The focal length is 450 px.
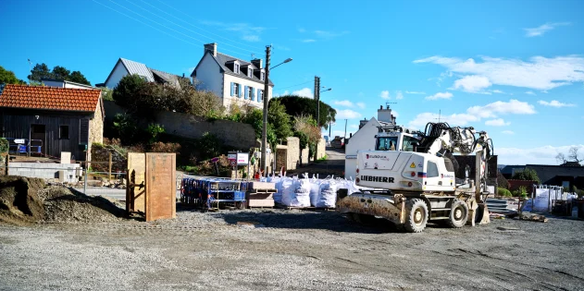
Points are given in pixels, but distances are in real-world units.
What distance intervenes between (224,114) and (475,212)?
81.0 ft

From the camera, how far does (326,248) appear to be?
10.8 meters

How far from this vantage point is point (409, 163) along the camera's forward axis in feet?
46.5

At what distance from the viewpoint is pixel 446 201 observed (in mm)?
15583

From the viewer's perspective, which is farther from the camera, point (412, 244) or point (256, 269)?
point (412, 244)

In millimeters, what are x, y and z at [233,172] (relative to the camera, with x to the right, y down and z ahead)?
(-3509, 1615, 27193)

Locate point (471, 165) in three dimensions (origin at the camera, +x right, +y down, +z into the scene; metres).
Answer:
(6.97, 0.79, 17.53)

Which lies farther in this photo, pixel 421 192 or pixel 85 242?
pixel 421 192

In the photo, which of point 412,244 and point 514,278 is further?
point 412,244

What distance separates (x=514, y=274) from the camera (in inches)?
357

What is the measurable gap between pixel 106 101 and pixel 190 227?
87.9ft

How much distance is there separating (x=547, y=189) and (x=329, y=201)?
14.9 m

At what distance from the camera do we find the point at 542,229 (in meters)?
16.7

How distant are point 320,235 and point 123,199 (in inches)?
365

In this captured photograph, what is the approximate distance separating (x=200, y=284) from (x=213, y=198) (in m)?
9.64

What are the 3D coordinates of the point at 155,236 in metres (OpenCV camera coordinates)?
(-3.46, 2.31, 11.40)

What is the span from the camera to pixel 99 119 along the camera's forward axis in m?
30.0

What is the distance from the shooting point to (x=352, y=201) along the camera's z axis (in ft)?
49.1

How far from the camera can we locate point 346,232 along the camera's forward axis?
13.8m

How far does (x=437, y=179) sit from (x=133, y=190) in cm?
970

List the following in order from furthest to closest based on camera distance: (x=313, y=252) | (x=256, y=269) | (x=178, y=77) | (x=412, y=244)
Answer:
(x=178, y=77) → (x=412, y=244) → (x=313, y=252) → (x=256, y=269)

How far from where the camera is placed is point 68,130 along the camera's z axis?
28154 millimetres

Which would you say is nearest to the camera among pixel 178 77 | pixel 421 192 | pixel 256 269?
pixel 256 269
